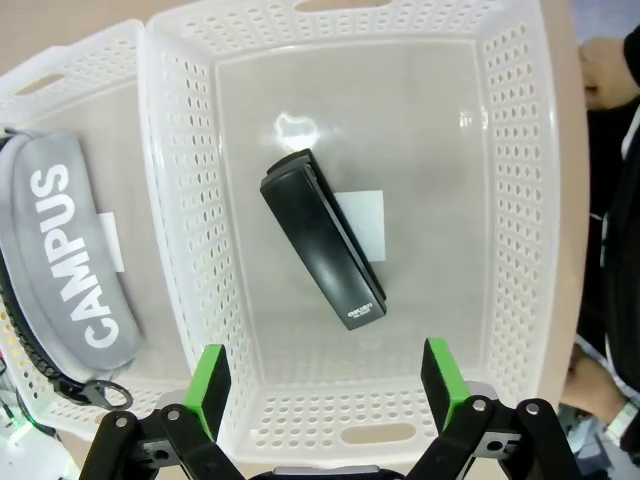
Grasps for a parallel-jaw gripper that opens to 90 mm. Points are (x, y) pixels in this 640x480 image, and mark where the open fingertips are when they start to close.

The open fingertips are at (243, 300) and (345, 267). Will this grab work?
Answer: No

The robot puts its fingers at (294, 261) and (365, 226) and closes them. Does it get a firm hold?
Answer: Yes

